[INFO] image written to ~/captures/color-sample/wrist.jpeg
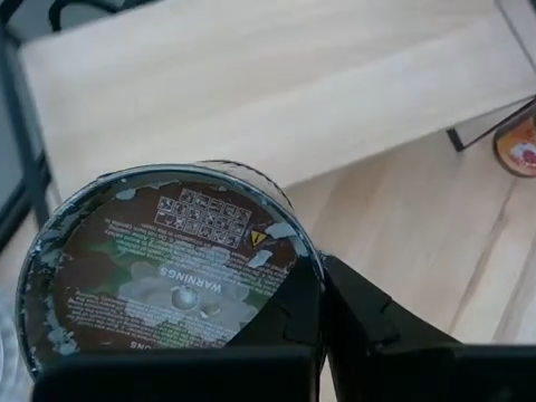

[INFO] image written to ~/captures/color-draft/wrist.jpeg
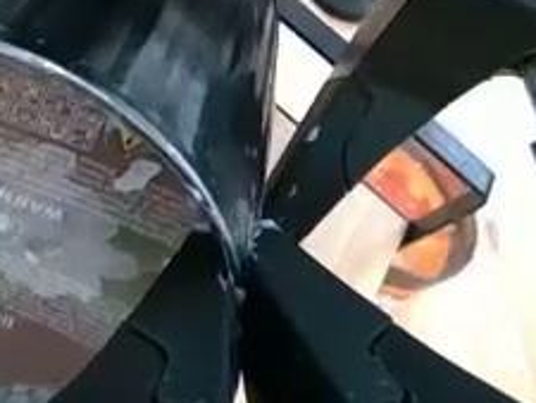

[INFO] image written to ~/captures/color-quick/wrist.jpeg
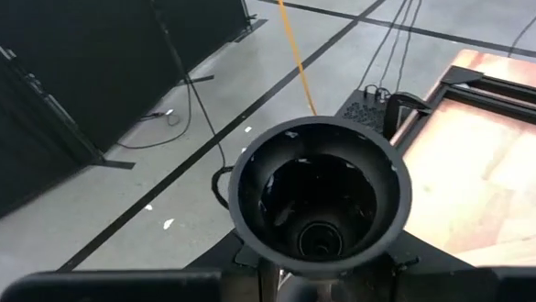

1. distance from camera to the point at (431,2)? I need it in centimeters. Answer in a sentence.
Looking through the camera, the point at (431,2) is about 247.8 cm away.
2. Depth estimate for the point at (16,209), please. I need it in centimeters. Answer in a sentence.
The estimated depth of the point at (16,209) from the camera is 179.6 cm.
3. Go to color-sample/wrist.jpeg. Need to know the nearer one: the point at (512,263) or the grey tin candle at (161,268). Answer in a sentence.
Of the grey tin candle at (161,268) and the point at (512,263), the one nearer the lens is the grey tin candle at (161,268).
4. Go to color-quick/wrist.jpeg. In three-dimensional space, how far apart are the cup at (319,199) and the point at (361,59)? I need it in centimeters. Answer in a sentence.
The vector from the cup at (319,199) to the point at (361,59) has a length of 228.2 cm.
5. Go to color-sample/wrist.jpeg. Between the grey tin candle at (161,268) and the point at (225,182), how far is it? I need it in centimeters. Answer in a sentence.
A string stretched from the point at (225,182) to the grey tin candle at (161,268) would measure 3.5 cm.
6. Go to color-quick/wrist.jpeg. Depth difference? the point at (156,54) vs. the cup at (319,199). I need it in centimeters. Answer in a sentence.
The distance from the camera to the point at (156,54) exceeds that to the cup at (319,199) by 194.4 cm.
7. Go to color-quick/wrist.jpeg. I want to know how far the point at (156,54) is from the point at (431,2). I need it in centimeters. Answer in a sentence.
A string stretched from the point at (156,54) to the point at (431,2) would measure 229.3 cm.
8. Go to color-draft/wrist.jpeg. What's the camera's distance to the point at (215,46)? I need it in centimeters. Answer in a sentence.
The point at (215,46) lies at roughly 11.9 cm from the camera.
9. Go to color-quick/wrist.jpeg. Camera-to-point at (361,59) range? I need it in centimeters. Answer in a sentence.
The image puts the point at (361,59) at a depth of 216.7 cm.
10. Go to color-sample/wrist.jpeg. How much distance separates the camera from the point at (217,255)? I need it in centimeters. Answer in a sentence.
The point at (217,255) has a depth from the camera of 11.2 cm.
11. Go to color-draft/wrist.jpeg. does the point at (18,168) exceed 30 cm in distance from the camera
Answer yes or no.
No
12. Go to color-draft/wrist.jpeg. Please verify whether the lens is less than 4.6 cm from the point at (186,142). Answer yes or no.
No
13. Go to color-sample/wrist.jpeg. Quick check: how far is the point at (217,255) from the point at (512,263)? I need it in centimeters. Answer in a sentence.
The distance of the point at (217,255) from the point at (512,263) is about 42.5 cm.
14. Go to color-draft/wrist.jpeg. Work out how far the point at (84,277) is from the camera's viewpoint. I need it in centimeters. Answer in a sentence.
The z-distance from the camera to the point at (84,277) is 13.1 cm.
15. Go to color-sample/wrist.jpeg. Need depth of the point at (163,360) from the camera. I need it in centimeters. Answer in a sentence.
The camera is separated from the point at (163,360) by 3.5 cm.
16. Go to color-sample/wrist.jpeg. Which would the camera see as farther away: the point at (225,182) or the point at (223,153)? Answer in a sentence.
Between the point at (225,182) and the point at (223,153), the greater distance from the camera belongs to the point at (223,153).
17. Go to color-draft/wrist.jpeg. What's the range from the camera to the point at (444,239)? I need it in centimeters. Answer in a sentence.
Relative to the camera, the point at (444,239) sits at a depth of 35.2 cm.
